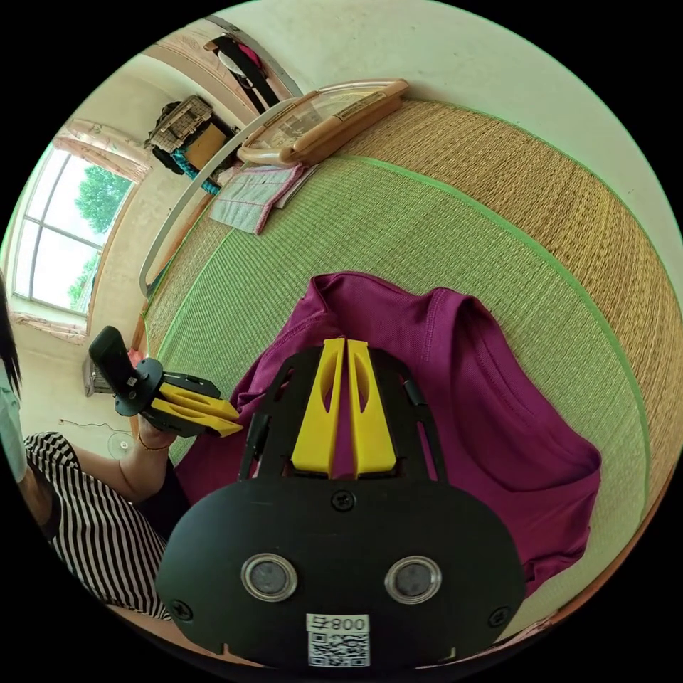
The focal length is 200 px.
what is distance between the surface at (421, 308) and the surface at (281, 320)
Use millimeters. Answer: Around 174 millimeters.
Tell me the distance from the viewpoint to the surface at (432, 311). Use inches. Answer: Around 6.2 inches.
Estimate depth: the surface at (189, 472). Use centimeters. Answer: Around 28.3 centimeters.
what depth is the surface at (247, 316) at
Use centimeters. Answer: Around 28.2 centimeters.
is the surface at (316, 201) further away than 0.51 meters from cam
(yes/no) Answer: No.
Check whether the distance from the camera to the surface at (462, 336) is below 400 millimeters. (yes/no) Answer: Yes.
